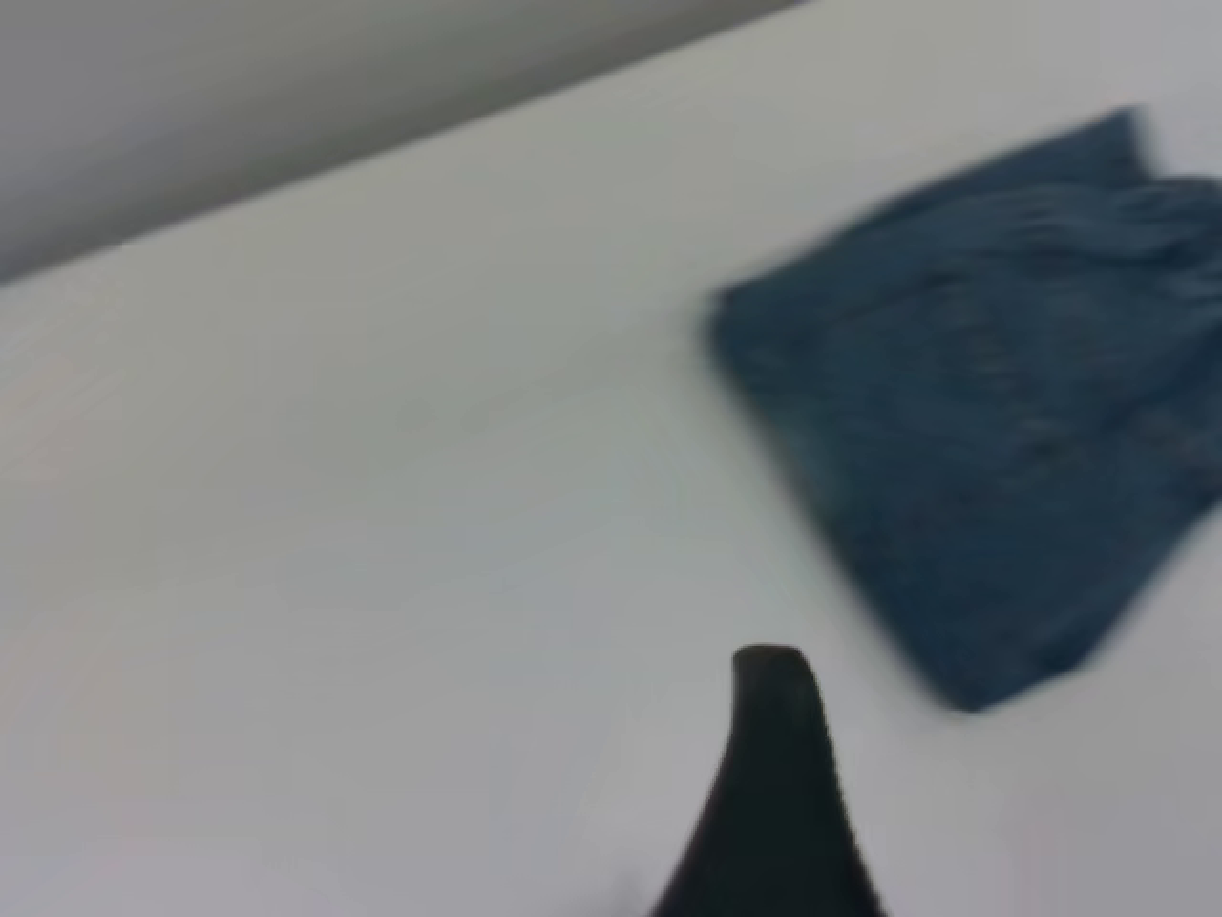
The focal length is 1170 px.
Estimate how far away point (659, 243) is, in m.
0.660
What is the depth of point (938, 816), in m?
0.545
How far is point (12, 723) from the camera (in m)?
0.587
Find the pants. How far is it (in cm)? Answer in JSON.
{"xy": [993, 423], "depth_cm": 56.3}
